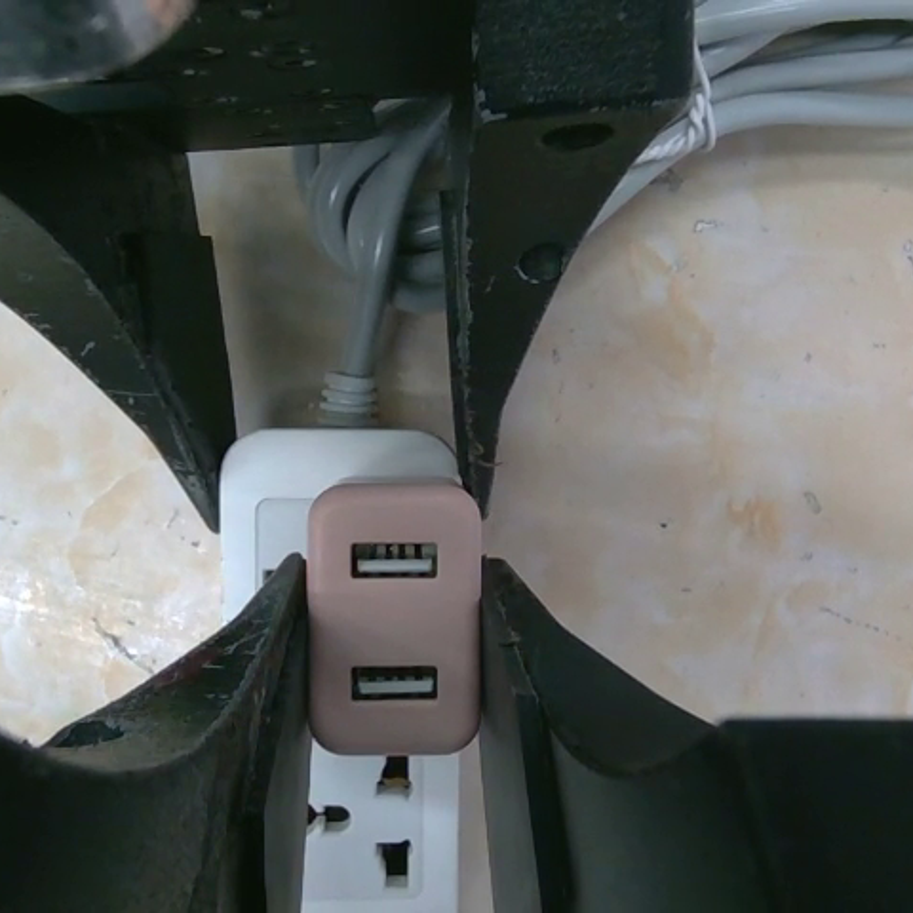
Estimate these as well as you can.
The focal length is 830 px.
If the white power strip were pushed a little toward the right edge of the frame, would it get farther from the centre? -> no
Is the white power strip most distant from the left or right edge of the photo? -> right
